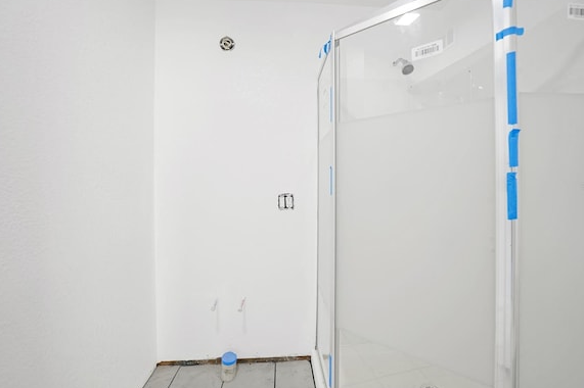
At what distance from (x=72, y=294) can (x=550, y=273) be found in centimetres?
161

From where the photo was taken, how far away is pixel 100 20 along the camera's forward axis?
946mm

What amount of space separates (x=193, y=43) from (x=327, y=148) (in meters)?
1.12

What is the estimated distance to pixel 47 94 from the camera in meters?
0.74

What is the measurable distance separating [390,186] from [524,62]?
498 mm

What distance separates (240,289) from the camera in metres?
1.45

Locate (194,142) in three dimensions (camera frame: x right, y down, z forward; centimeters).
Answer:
(-63, -34, 140)

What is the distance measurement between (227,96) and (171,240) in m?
1.00

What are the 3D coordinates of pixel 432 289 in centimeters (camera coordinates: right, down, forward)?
(47, 32, 76)

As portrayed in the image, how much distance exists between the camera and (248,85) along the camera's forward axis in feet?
4.60

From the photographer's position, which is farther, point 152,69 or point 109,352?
point 152,69

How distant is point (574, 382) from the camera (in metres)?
0.66

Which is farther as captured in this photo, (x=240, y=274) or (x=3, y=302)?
(x=240, y=274)

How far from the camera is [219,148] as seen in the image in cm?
141

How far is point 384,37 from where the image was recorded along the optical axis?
83cm

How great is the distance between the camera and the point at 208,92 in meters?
1.38

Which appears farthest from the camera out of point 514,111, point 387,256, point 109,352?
point 109,352

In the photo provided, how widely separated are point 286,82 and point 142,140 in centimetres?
96

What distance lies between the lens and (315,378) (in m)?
1.33

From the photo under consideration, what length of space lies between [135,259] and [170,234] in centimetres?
24

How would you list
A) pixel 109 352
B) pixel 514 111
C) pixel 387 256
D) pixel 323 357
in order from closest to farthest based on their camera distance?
pixel 514 111 < pixel 387 256 < pixel 109 352 < pixel 323 357

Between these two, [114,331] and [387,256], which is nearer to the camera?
[387,256]

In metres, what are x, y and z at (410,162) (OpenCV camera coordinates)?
(0.42, -0.11, 0.77)
